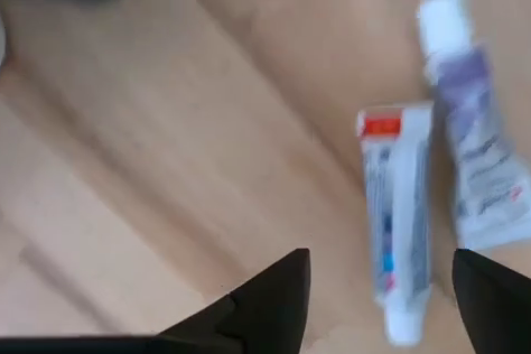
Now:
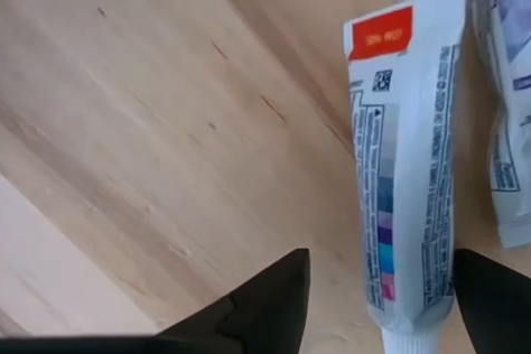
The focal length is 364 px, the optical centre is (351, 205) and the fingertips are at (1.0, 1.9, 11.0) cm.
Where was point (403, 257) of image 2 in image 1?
[399, 262]
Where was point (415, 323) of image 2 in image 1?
[408, 305]
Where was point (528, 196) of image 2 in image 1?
[475, 220]
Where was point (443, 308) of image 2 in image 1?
[426, 295]
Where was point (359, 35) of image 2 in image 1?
[368, 124]
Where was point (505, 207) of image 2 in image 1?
[462, 226]
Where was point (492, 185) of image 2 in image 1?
[453, 213]
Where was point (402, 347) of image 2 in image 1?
[400, 322]
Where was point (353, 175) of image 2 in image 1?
[365, 210]
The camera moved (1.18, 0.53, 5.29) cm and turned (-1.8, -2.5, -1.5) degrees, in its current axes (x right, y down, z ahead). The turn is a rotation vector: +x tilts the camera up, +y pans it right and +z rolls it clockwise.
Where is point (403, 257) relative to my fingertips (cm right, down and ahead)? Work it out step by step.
Same point in image 1: (399, 262)
Lens distortion: small, but there's too little parallax to triangulate reliably
Estimated depth ≈ 8.5 cm
Right of the camera = (x - centre x) · depth / focal length = (403 - 351) · 8.5 / 364 = 1.2 cm
Down from the camera = (y - centre y) · depth / focal length = (257 - 205) · 8.5 / 364 = 1.2 cm
Offset = (right, down, depth) - fingertips = (1.2, 1.2, 8.5) - (1.0, 1.9, 11.0) = (0.2, -0.7, -2.5) cm
Would the fingertips close on that exact spot? maybe
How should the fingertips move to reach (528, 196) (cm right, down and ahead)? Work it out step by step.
Same point in image 1: (475, 220)
Lens distortion: small
With the camera's turn undone = (475, 220) rotated by (1.8, 2.5, 1.5) degrees = (493, 212)
Disparity in x = 493 - 528 = -35 px
Pixels from centre = 493 - 351 = 142 px
Depth = (focal length · move right - pixels from centre · move ahead) / disparity = (364 · 1.18 - 142 · 5.29) / (-35) = (429.52 - 751.18) / (-35) = -321.66 / (-35) = 9.2 cm
Right of the camera = (x - centre x) · depth / focal length = (528 - 351) · 9.2 / 364 = 4.5 cm
Down from the camera = (y - centre y) · depth / focal length = (196 - 205) · 9.2 / 364 = -0.2 cm
Offset = (right, down, depth) - fingertips = (4.5, -0.2, 9.2) - (1.0, 1.9, 11.0) = (3.5, -2.1, -1.8) cm
Would the fingertips close on that exact spot? no
